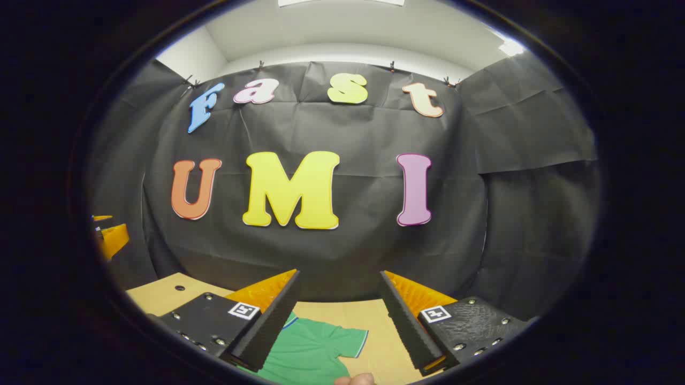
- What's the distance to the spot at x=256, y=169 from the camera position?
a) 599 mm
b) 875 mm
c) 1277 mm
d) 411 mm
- a) 599 mm
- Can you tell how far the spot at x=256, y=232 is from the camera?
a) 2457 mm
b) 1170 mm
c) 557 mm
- c) 557 mm
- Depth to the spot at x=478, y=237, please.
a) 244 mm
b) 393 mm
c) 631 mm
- c) 631 mm
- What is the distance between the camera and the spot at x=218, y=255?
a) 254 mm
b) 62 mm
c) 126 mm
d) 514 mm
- d) 514 mm
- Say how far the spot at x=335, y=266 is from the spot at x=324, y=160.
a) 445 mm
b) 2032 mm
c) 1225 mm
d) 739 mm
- a) 445 mm
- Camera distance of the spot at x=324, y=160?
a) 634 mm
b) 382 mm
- a) 634 mm
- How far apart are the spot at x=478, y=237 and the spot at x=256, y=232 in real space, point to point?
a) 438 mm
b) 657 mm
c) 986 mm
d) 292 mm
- c) 986 mm
